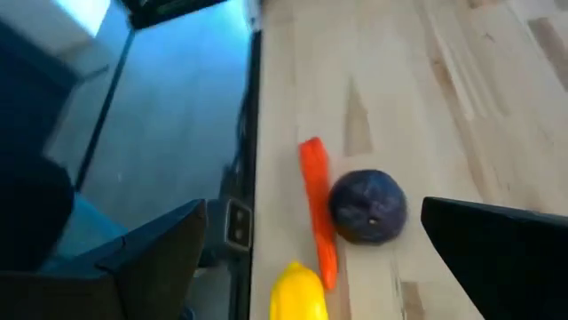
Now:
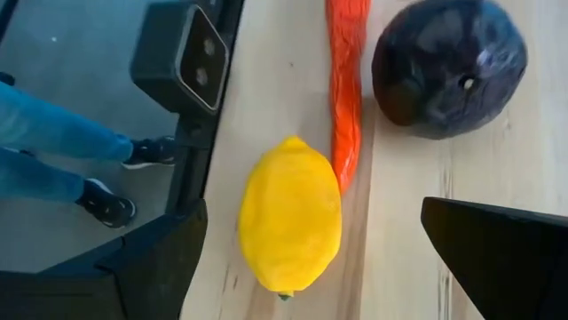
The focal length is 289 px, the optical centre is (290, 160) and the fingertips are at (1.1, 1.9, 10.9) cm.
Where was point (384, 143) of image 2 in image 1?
[351, 252]
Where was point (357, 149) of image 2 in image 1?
[334, 261]
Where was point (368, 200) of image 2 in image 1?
[349, 293]
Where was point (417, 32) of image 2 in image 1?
[341, 196]
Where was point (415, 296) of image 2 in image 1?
out of view
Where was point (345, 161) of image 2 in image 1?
[328, 270]
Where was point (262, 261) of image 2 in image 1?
out of view
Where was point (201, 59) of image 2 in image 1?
[236, 224]
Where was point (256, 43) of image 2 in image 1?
[266, 198]
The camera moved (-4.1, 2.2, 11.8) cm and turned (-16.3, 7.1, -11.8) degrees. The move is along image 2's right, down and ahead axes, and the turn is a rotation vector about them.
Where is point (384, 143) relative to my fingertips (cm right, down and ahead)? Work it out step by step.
In image 1: (351, 252)
Lens distortion: small
Corrected for the turn = (351, 252) rotated by (16.3, -7.1, 11.8) degrees = (302, 173)
Parallax in x = 302 - 384 = -82 px
Pixels from centre = 302 - 290 = 12 px
Depth = (focal length × move right - pixels from centre × move ahead) / parallax = (289 × (-4.1) - 12 × 11.8) / (-82) = (-1184.9 - 141.6) / (-82) = -1326.5 / (-82) = 16.2 cm
Right of the camera = (x - centre x) × depth / focal length = (384 - 290) × 16.2 / 289 = 5.3 cm
Down from the camera = (y - centre y) × depth / focal length = (143 - 160) × 16.2 / 289 = -1.0 cm
Offset = (right, down, depth) - fingertips = (5.3, -1.0, 16.2) - (1.1, 1.9, 10.9) = (4.2, -2.9, 5.3) cm
Would the fingertips close on that exact spot? no
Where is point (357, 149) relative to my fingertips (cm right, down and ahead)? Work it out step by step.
In image 1: (334, 261)
Lens distortion: small
Corrected for the turn = (334, 261) rotated by (16.3, -7.1, 11.8) degrees = (284, 178)
Parallax in x = 284 - 357 = -73 px
Pixels from centre = 284 - 290 = -6 px
Depth = (focal length × move right - pixels from centre × move ahead) / parallax = (289 × (-4.1) - (-6) × 11.8) / (-73) = (-1184.9 - (-70.8)) / (-73) = -1114.1 / (-73) = 15.3 cm
Right of the camera = (x - centre x) × depth / focal length = (357 - 290) × 15.3 / 289 = 3.5 cm
Down from the camera = (y - centre y) × depth / focal length = (149 - 160) × 15.3 / 289 = -0.6 cm
Offset = (right, down, depth) - fingertips = (3.5, -0.6, 15.3) - (1.1, 1.9, 10.9) = (2.4, -2.5, 4.4) cm
Would the fingertips close on that exact spot? no
